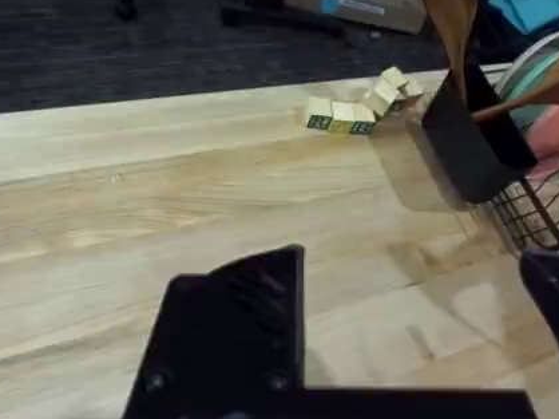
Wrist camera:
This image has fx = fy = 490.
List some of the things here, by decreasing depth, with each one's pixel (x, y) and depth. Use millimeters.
1. wooden block: [393, 75]; 664 mm
2. wooden block: [364, 121]; 655 mm
3. wooden block: [343, 115]; 648 mm
4. wooden block: [381, 95]; 645 mm
5. wooden block: [318, 114]; 639 mm
6. black utensil holder: [480, 161]; 578 mm

